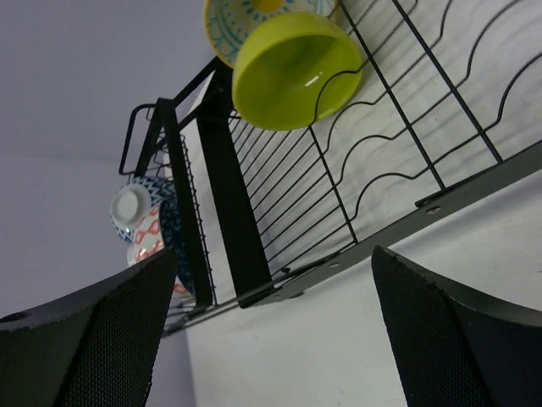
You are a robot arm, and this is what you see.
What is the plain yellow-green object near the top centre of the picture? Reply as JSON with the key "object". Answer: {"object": "bowl"}
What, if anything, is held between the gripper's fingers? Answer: The gripper is holding nothing.
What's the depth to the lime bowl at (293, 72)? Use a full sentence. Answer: From where the picture was taken, the lime bowl at (293, 72) is about 29.8 centimeters away.
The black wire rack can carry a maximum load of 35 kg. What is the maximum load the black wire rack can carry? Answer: The black wire rack can carry at most 35 kg.
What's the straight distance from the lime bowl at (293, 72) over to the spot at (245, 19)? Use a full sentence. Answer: The lime bowl at (293, 72) and the spot at (245, 19) are 9.3 centimeters apart.
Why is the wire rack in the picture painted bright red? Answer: The wire rack isn't red; it is black.
